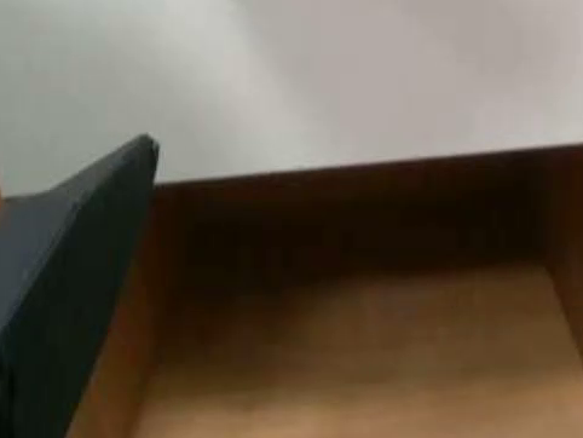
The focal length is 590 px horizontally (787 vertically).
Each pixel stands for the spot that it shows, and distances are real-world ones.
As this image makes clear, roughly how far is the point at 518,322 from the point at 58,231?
484 millimetres

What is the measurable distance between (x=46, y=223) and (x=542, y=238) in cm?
54.2

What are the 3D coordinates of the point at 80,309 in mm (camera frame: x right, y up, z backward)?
(-33, -10, -99)

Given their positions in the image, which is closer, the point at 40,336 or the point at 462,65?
the point at 40,336

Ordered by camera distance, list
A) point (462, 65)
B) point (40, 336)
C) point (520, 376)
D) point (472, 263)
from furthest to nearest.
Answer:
point (472, 263) → point (520, 376) → point (462, 65) → point (40, 336)

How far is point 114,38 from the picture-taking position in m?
0.273

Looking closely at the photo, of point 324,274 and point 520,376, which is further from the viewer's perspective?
point 324,274

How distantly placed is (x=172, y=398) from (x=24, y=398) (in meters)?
0.440

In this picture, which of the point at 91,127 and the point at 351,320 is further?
the point at 351,320

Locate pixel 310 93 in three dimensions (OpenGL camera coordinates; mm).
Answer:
(10, 45, -280)

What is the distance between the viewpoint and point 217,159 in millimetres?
301

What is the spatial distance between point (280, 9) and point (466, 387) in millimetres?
310

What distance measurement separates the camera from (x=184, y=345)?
0.548 metres

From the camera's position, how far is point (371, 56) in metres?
0.269

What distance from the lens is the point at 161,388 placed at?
1.709ft

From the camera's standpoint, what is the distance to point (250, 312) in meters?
0.564

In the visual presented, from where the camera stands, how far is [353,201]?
0.657 m

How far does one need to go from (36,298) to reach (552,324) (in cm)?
49.7

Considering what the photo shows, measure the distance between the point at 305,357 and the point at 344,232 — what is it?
13.7 cm

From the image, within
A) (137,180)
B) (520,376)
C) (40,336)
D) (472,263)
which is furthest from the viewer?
(472,263)

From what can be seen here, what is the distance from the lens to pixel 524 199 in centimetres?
61.5

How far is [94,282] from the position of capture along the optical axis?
0.104 meters

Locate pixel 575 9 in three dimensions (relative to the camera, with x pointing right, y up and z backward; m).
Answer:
(0.129, 0.071, -0.252)
